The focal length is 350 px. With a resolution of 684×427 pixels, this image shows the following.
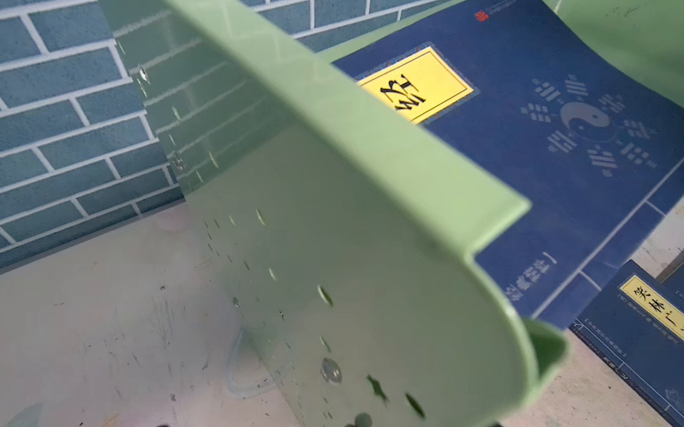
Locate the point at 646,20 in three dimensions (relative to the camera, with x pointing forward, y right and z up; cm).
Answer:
(29.2, 23.3, 13.7)

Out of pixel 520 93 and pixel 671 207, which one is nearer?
pixel 671 207

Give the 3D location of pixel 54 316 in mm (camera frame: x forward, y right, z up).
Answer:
(395, -351, -117)

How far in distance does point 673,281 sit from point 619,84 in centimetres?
44.0

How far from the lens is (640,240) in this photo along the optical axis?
0.418 ft

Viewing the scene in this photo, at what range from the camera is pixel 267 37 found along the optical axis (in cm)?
6.6

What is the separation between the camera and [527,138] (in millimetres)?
151

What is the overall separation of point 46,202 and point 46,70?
0.543 feet

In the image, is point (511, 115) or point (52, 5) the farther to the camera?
point (52, 5)

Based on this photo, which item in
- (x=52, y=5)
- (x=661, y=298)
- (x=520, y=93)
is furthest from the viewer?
(x=661, y=298)

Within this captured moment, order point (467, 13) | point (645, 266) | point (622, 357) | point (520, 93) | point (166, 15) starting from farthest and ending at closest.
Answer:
point (645, 266), point (622, 357), point (467, 13), point (520, 93), point (166, 15)

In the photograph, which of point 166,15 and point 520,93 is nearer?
point 166,15

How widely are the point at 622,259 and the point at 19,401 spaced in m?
0.518

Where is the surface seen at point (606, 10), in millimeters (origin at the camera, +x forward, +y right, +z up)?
(300, 209, 149)

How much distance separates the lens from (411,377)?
0.215 ft

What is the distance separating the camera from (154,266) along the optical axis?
1.463ft

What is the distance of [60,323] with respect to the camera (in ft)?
1.283

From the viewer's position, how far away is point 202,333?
39.4 cm

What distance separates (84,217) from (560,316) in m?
0.567

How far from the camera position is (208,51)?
7.3cm

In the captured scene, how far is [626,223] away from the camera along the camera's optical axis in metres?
0.131

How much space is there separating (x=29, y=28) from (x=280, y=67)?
42.3 cm
